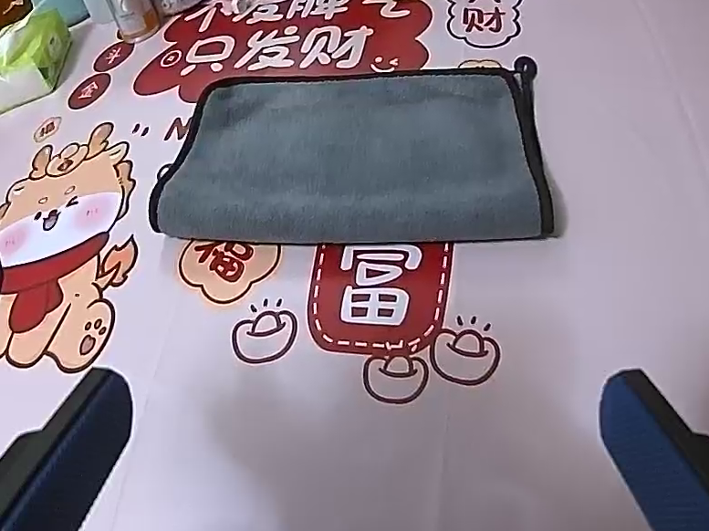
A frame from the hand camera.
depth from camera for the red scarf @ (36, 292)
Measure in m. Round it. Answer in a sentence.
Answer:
Looking through the camera, the red scarf @ (36, 292) is about 0.41 metres away.
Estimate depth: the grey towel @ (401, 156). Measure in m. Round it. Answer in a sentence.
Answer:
The range from the camera to the grey towel @ (401, 156) is 0.43 metres.
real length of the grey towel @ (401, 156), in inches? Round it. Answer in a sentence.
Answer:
The physical length of the grey towel @ (401, 156) comes to roughly 12 inches.
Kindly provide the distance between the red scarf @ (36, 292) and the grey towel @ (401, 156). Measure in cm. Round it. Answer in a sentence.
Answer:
Taking depth into account, the red scarf @ (36, 292) and the grey towel @ (401, 156) are 33 centimetres apart.
